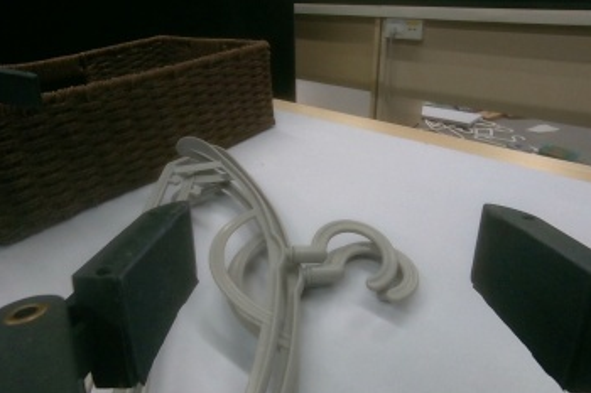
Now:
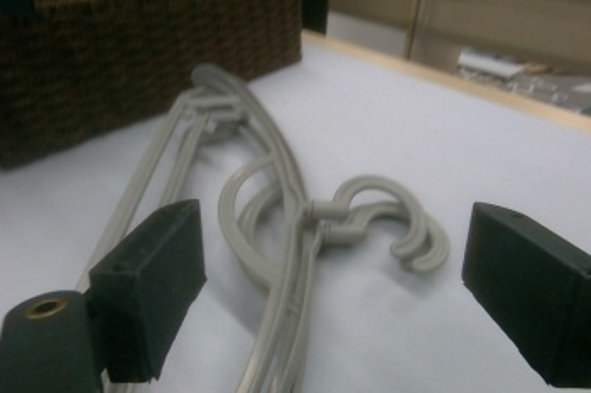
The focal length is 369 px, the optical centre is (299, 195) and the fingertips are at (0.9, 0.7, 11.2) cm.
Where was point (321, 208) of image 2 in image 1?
[301, 252]
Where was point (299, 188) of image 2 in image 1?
[280, 236]
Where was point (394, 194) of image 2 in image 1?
[366, 235]
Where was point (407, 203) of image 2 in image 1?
[378, 242]
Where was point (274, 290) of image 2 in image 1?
[264, 327]
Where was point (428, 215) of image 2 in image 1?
[397, 251]
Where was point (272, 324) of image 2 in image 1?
[264, 358]
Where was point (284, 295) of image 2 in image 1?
[274, 331]
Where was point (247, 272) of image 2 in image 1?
[238, 314]
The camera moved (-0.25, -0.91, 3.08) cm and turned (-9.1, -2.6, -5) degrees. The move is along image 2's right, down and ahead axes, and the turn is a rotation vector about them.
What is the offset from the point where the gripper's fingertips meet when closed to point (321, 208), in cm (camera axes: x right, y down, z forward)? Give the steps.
In image 1: (301, 252)
Lens distortion: small
Corrected for the turn = (301, 252) rotated by (9.1, 2.6, 5) degrees = (315, 194)
Disparity in y = 194 - 208 = -14 px
Pixels from centre = 194 - 195 = -1 px
Depth = (focal length * move down - pixels from centre * move ahead) / disparity = (369 * (-0.91) - (-1) * 3.08) / (-14) = (-335.79 - (-3.08)) / (-14) = -332.71 / (-14) = 23.8 cm
Right of the camera = (x - centre x) * depth / focal length = (321 - 299) * 23.8 / 369 = 1.4 cm
Down from the camera = (y - centre y) * depth / focal length = (208 - 195) * 23.8 / 369 = 0.8 cm
From the fingertips = (right, down, depth) - fingertips = (1.4, 0.8, 23.8) - (0.9, 0.7, 11.2) = (0.5, 0.1, 12.6) cm
Between the fingers? no
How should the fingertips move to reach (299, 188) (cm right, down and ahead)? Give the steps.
In image 1: (280, 236)
Lens distortion: small, but the parallax is too slight for a reliable depth
Depth ~ 28.1 cm
Right of the camera = (x - centre x) * depth / focal length = (299 - 299) * 28.1 / 369 = 0.0 cm
Down from the camera = (y - centre y) * depth / focal length = (188 - 195) * 28.1 / 369 = -0.5 cm
From the fingertips = (right, down, depth) - fingertips = (0.0, -0.5, 28.1) - (0.9, 0.7, 11.2) = (-0.9, -1.2, 16.9) cm
Between the fingers? no
